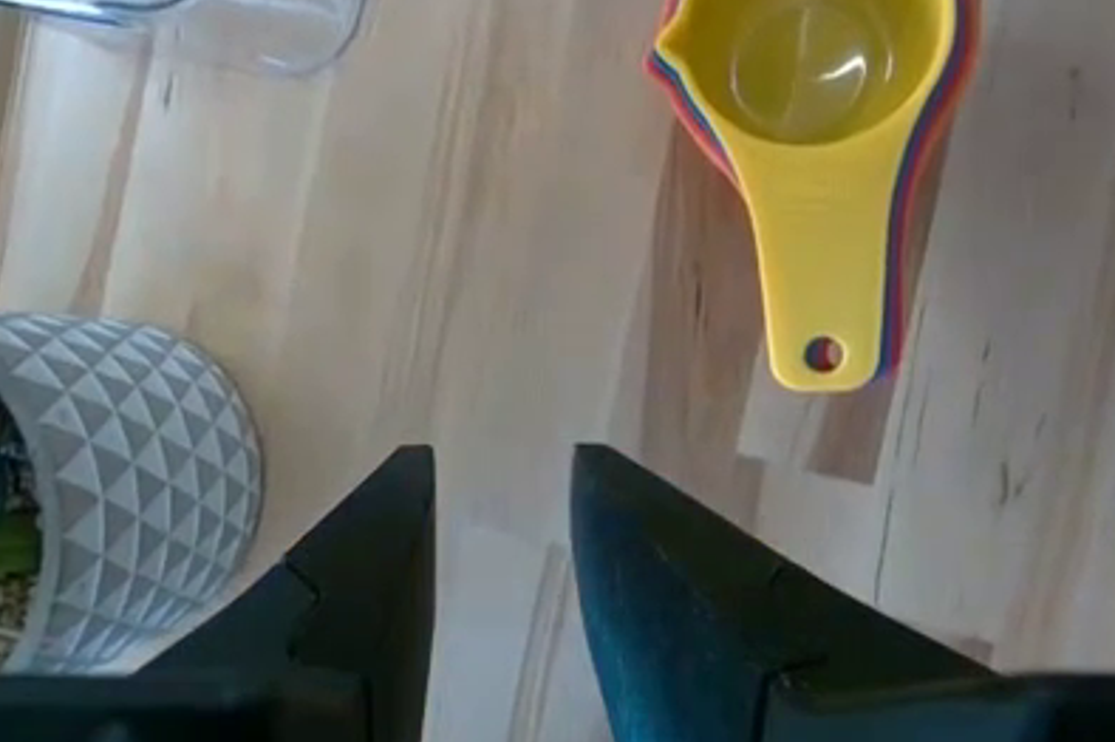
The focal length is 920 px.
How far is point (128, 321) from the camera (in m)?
0.395
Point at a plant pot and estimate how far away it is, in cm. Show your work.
Position in the image: (123, 403)
Edge pixels: (25, 312), (164, 629)
Size in the image = √((164 − 25)² + (629 − 312)²) = 346 px
Actual size ≈ 11.9 cm
Distance = focal length × actual size / size in the image = 920 × 11.9 / 346 = 31.6 cm
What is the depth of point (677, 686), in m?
0.073
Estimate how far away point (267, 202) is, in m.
0.376
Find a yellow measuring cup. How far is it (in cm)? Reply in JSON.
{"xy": [813, 43], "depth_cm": 27.7}
